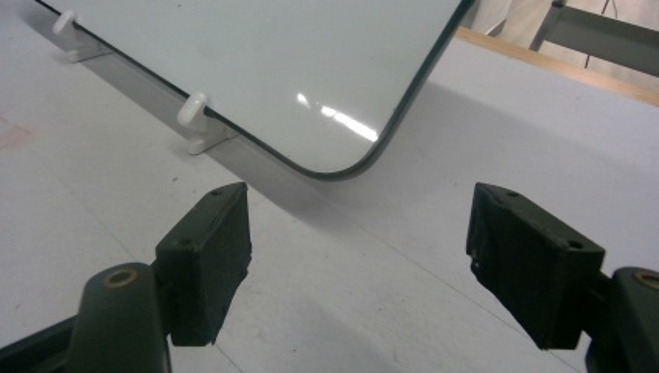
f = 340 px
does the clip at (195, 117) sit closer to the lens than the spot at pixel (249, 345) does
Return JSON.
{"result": false}
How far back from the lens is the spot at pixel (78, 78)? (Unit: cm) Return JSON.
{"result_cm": 27.0}
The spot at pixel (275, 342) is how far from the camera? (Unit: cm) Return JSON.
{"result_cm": 14.6}
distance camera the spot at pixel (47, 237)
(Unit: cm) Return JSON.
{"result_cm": 17.1}
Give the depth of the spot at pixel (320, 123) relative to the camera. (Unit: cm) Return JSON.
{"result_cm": 17.7}
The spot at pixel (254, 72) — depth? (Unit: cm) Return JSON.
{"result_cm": 19.7}
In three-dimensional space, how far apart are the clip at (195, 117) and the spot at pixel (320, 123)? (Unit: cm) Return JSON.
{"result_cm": 7.9}
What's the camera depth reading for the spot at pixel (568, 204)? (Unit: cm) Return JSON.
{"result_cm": 21.8}
